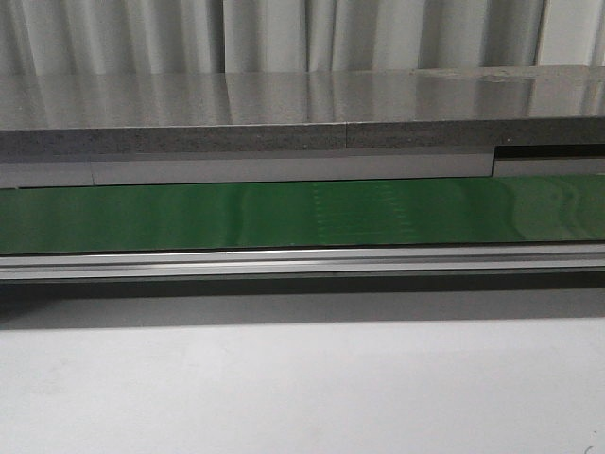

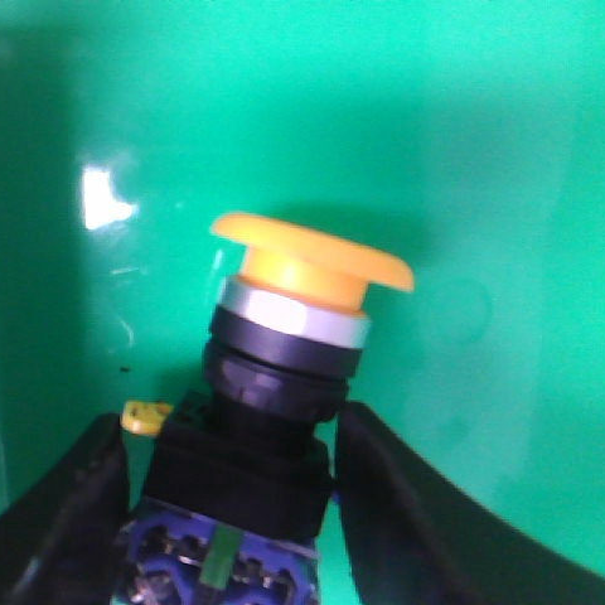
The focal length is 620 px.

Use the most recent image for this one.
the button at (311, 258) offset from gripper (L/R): Right: 1.1cm.
